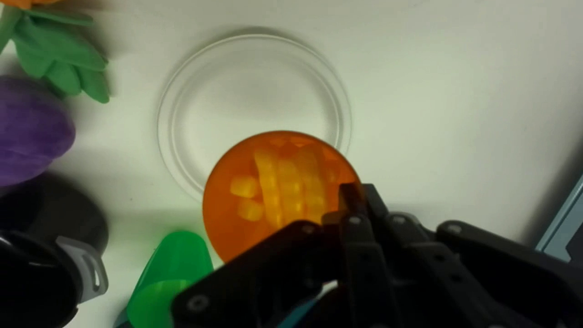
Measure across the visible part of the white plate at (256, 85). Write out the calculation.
Physical span ≈ 16.8 cm
Edge pixels: (158, 137), (338, 79)
Apparent span = √((338 − 158)² + (137 − 79)²) = 189 px
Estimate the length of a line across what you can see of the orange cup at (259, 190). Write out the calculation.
Physical span ≈ 8.0 cm
Edge pixels: (203, 213), (343, 157)
Apparent span = √((343 − 203)² + (213 − 157)²) = 151 px
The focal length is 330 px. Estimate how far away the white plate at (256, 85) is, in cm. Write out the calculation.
Distance = focal length × physical span ÷ apparent span = 330 × 16.8 ÷ 189 = 29.3 cm
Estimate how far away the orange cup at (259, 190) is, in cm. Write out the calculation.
Distance = focal length × physical span ÷ apparent span = 330 × 8.0 ÷ 151 = 17.5 cm
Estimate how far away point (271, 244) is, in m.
0.11
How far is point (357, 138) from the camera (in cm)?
34.4
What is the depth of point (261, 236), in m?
0.18
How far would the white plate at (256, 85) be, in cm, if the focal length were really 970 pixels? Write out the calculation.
Distance = focal length × physical span ÷ apparent span = 970 × 16.8 ÷ 189 = 86.2 cm
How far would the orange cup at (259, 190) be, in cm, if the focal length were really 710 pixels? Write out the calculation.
Distance = focal length × physical span ÷ apparent span = 710 × 8.0 ÷ 151 = 37.6 cm
